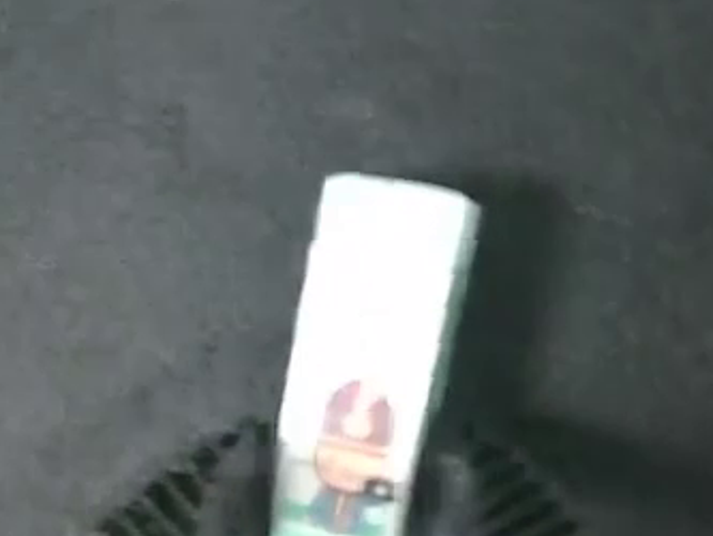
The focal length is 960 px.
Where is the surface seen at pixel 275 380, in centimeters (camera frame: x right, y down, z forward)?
(-1.2, 1.7, 14.2)

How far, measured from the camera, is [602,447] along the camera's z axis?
12.8 centimetres

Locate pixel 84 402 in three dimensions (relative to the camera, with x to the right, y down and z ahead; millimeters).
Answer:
(-42, 21, 150)

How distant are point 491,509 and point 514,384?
2.6 cm

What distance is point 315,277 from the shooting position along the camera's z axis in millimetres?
132

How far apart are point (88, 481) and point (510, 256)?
0.07 m

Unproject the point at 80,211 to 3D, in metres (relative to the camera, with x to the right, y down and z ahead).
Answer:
(-0.042, -0.009, 0.149)

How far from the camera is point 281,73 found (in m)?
0.14

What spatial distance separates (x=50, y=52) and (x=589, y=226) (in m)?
0.09

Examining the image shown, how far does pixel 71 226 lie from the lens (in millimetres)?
150

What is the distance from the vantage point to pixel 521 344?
0.13 m

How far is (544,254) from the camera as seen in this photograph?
12.9 cm

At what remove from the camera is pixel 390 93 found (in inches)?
5.30

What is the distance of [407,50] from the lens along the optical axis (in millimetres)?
134

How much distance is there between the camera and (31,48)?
151 mm

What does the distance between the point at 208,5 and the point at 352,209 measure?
0.04 meters

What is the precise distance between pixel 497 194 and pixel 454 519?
0.04 metres

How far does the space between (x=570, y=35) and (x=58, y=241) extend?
0.08m
